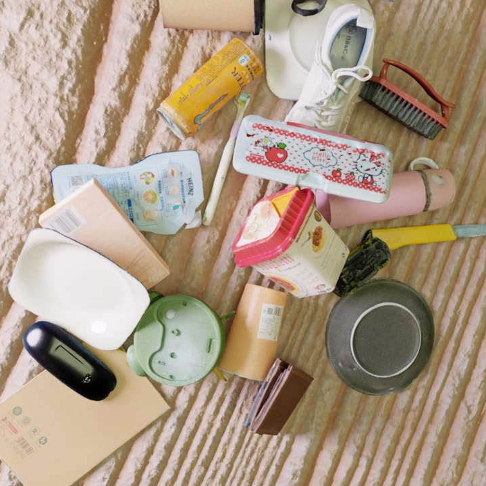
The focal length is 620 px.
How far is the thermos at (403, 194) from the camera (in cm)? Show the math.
Edge pixels: (319, 211), (453, 176)
Real span across the line of sight: about 20.1 cm
Span in the image = sqrt((453 - 319)^2 + (211 - 176)^2) = 138 px
Distance from the camera = focal length * real span / span in the image = 620 * 20.1 / 138 = 90.3 cm
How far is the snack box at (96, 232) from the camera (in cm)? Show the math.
Edge pixels: (69, 194), (148, 289)
Real span across the line of sight: about 15.8 cm
Span in the image = sqrt((148 - 69)^2 + (289 - 194)^2) = 124 px
Distance from the camera = focal length * real span / span in the image = 620 * 15.8 / 124 = 79.0 cm
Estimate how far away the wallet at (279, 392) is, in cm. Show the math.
Edge pixels: (295, 367), (257, 433)
Real span across the line of sight: about 10.5 cm
Span in the image = sqrt((295 - 257)^2 + (433 - 367)^2) = 76 px
Distance from the camera = focal length * real span / span in the image = 620 * 10.5 / 76 = 85.7 cm
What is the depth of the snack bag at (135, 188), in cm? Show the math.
Edge pixels: (54, 201), (202, 183)
Real span across the line of sight: about 19.6 cm
Span in the image = sqrt((202 - 54)^2 + (201 - 183)^2) = 149 px
Distance from the camera = focal length * real span / span in the image = 620 * 19.6 / 149 = 81.6 cm
